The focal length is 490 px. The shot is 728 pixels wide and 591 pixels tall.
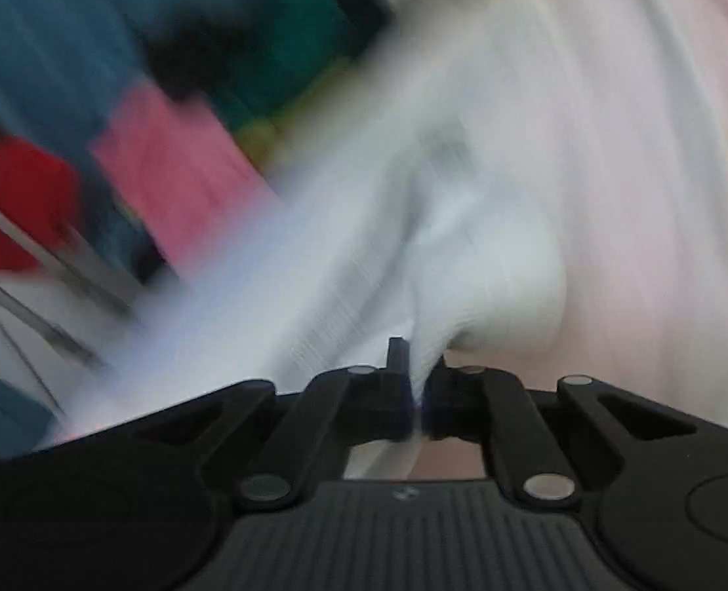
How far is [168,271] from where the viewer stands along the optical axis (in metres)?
0.959

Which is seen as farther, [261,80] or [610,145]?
[261,80]

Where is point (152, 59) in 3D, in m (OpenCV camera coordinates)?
(-0.577, -0.601, 1.101)

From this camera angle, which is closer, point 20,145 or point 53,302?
point 20,145

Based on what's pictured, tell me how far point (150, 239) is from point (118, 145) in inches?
10.26

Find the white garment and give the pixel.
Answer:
(486, 250)

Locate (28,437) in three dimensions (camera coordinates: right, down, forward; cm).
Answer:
(-121.3, 54.5, 140.8)

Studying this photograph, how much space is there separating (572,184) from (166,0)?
1.269 metres

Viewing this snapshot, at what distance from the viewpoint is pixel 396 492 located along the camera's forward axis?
6.1 cm

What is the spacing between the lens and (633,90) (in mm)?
223

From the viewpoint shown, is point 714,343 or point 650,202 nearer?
point 714,343

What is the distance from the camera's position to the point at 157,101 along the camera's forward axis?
1.071m

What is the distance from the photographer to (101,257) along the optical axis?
3.677ft

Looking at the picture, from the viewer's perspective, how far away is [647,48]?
229 millimetres

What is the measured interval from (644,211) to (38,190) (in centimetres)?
109.3

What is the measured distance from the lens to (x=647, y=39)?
0.758 feet

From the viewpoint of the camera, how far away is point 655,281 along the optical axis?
0.178 m

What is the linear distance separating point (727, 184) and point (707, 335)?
0.245 feet
